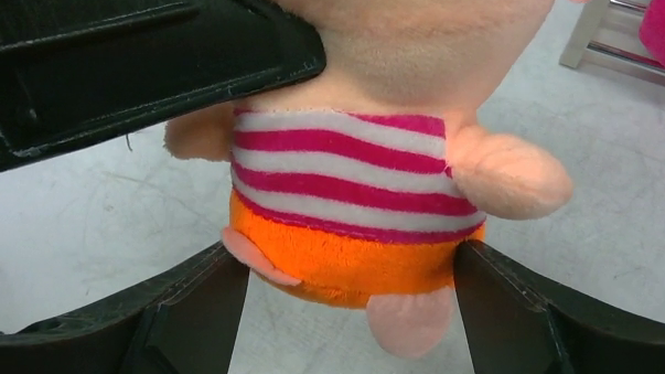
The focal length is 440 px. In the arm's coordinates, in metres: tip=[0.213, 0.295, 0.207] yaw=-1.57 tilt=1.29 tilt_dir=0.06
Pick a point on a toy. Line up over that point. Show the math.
Toy: at (368, 169)
Where the gripper would land: (342, 241)
Offset right in the picture ≈ 0.014 m
Offset up in the picture ≈ 0.008 m
Picture right, in the arm's axes = (cos(yaw), sin(yaw)) = (cos(-1.57), sin(-1.57)) = (0.001, -1.000)
Picture up, in the arm's axes = (-sin(yaw), cos(yaw)) = (1.000, 0.001)
Move = offset right · picture right + offset up · picture up = 0.014 · (0.001, -1.000) + 0.008 · (1.000, 0.001) = (0.008, -0.014) m
New position = tip + move = (0.213, 0.295) + (0.008, -0.014) = (0.221, 0.281) m
Distance to move = √(0.008² + (-0.014)²) = 0.016 m
Already lined up (within 0.02 m)? 0.016 < 0.02, so yes
